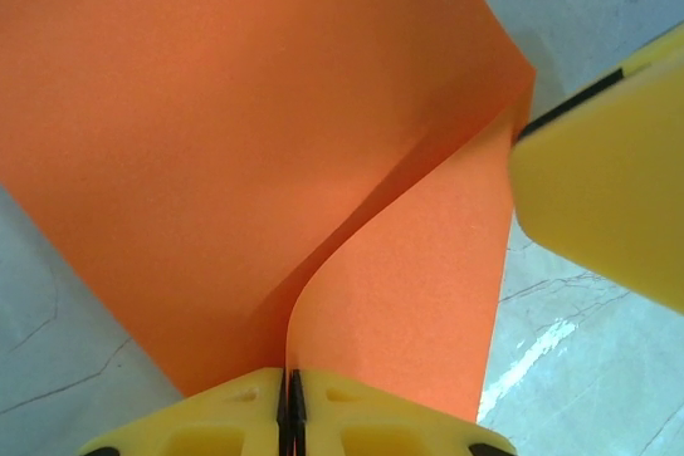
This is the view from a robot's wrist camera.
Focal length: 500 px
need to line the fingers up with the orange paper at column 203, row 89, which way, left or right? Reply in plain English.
For alignment with the orange paper at column 203, row 89, the direction of travel is left.
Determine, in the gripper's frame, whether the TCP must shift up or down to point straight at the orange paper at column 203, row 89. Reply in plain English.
In the gripper's frame, the vertical direction toward the orange paper at column 203, row 89 is up.
